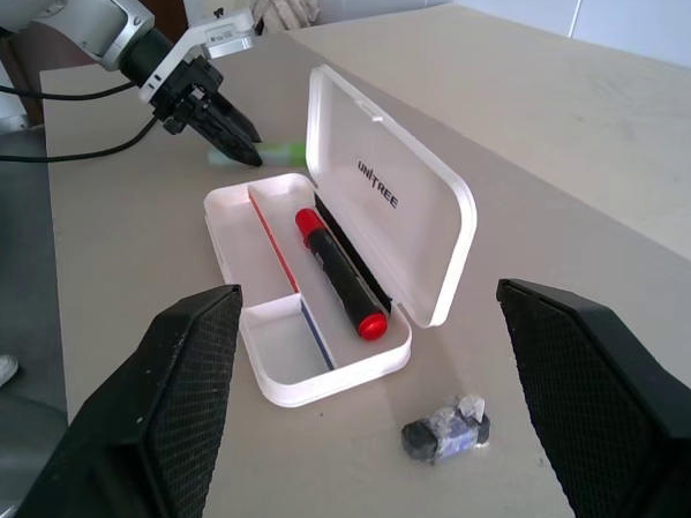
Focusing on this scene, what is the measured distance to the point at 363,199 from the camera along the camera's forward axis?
11.58 inches

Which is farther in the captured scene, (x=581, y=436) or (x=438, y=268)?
(x=438, y=268)

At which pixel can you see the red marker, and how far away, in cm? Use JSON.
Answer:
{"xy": [338, 270], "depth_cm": 28.2}

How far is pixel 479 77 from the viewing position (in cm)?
58.9

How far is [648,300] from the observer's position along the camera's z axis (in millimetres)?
285

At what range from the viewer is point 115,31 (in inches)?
13.50

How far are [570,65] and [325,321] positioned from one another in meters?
0.558

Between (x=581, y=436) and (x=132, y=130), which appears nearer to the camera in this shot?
(x=581, y=436)

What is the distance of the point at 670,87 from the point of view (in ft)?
1.819

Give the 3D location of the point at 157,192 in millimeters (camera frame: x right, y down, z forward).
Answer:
(-160, -57, 385)

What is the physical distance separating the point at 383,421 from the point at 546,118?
0.409m

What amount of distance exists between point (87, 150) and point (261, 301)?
293mm

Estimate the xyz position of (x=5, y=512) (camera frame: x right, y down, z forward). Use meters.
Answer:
(-0.306, 0.229, 0.398)

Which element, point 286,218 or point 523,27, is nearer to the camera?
point 286,218

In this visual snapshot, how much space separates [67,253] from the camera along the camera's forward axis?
0.327 meters

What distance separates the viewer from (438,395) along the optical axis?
23.5 centimetres

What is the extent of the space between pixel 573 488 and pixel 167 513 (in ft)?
0.204

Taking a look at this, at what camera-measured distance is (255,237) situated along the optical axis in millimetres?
337
